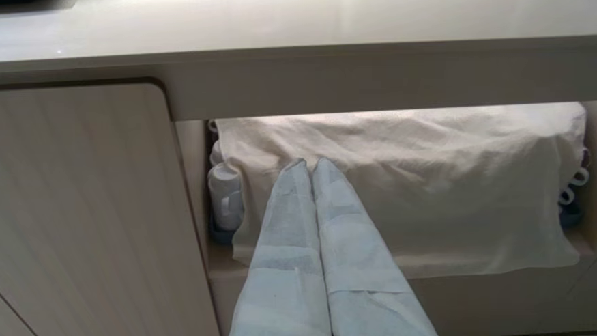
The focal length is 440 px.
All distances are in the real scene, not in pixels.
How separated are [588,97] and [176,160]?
1.897ft

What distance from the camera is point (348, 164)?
0.855m

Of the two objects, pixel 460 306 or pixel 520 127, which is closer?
pixel 520 127

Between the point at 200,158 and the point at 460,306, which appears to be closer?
the point at 200,158

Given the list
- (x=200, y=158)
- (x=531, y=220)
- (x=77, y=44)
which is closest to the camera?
(x=77, y=44)

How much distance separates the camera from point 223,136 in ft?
2.935

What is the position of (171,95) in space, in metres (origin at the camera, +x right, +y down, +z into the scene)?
(-0.163, -0.092, 0.566)

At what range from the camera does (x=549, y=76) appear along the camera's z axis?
1.988 feet

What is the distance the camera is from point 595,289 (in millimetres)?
1041

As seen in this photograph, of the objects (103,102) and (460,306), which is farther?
(460,306)

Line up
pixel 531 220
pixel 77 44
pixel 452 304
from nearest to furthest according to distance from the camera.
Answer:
pixel 77 44 < pixel 531 220 < pixel 452 304

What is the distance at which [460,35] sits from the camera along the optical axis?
1.856ft

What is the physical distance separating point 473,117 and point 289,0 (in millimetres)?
478

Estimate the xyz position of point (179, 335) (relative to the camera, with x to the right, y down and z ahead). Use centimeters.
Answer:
(-27.3, 38.5, 97.8)

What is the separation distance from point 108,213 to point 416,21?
1.735 ft

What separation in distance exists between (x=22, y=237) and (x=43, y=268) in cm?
9.1

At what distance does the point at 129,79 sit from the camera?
0.544 meters

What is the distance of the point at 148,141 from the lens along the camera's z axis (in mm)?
597

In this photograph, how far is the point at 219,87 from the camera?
22.30 inches

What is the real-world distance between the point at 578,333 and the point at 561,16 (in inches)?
39.04

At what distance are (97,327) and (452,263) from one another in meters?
0.767

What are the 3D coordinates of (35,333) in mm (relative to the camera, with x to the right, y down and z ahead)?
(-581, 366, 921)

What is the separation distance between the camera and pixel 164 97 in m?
0.556
